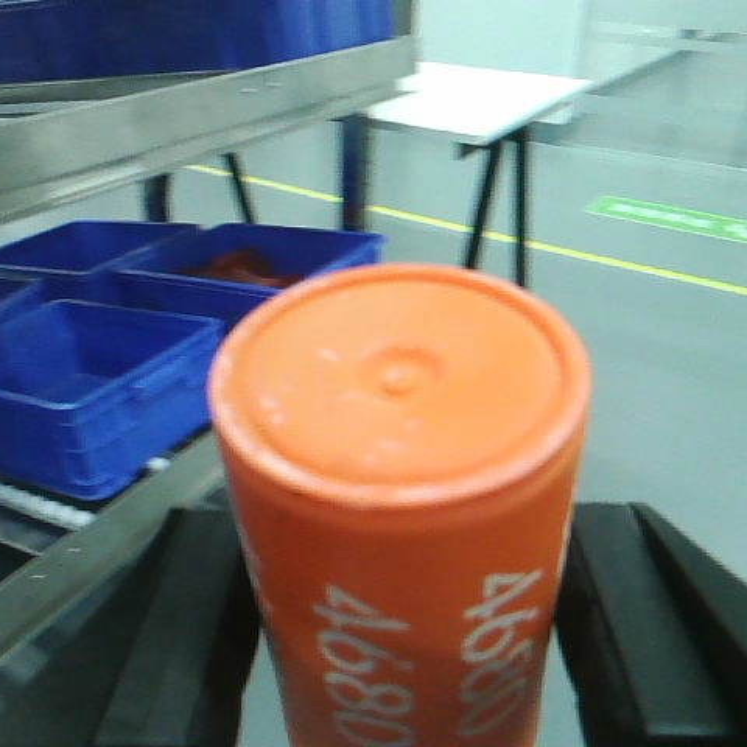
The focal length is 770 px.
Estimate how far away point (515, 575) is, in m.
0.09
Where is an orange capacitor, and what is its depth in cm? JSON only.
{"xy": [399, 452], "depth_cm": 8.0}
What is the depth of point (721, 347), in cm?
215.4
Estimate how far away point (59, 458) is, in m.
1.12
